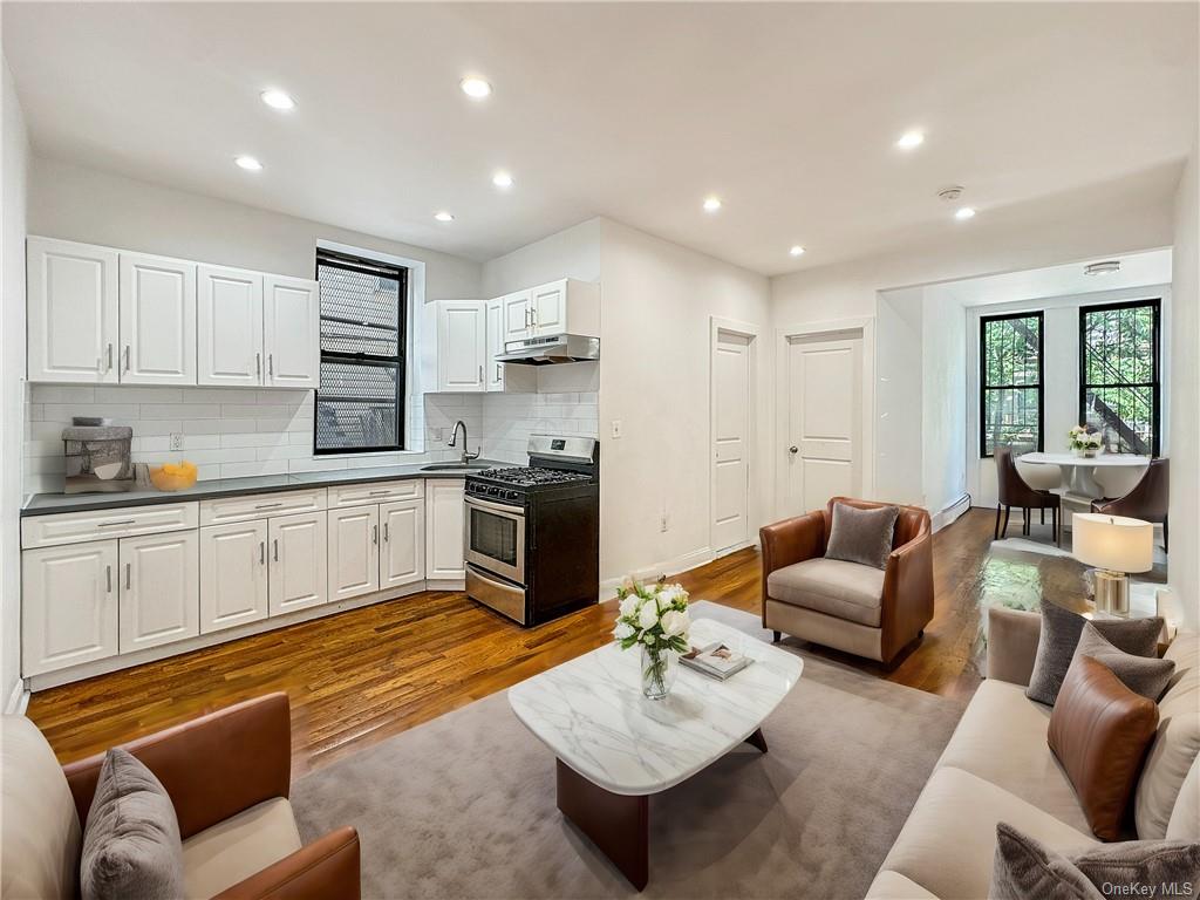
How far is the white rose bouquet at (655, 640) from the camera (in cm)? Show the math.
Opposite edges: (660, 576), (653, 700)
Physical size ≈ 41.5 cm
Size in the image = √((660 - 653)² + (700 - 576)²) = 124 px
Focal length ≈ 560 px
Distance = focal length · physical size / size in the image = 560 · 41.5 / 124 = 187.4 cm
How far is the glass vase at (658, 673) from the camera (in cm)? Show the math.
Opposite edges: (653, 647), (649, 699)
Physical size ≈ 18.4 cm
Size in the image = √((653 - 649)² + (699 - 647)²) = 52 px
Distance = focal length · physical size / size in the image = 560 · 18.4 / 52 = 198.2 cm
